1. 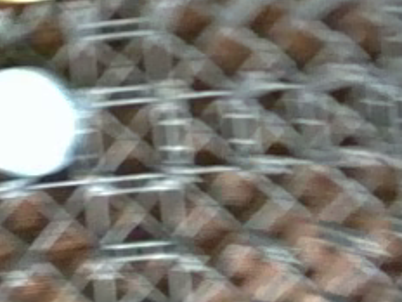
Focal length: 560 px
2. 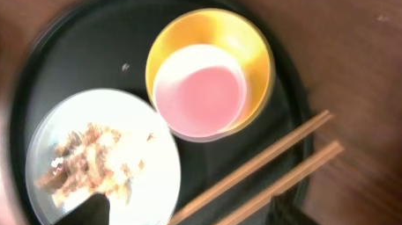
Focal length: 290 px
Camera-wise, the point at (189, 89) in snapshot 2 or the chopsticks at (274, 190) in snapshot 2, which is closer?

the point at (189, 89) in snapshot 2

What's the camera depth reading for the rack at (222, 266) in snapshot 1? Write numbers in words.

four hundred thirty-six millimetres

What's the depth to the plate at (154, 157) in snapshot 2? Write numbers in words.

three hundred twenty-four millimetres

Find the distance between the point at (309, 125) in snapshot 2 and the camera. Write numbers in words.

two hundred ninety-eight millimetres

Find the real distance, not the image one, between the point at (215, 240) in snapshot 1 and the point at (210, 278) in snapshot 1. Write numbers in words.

twenty-nine millimetres

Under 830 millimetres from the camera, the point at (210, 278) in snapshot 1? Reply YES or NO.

YES

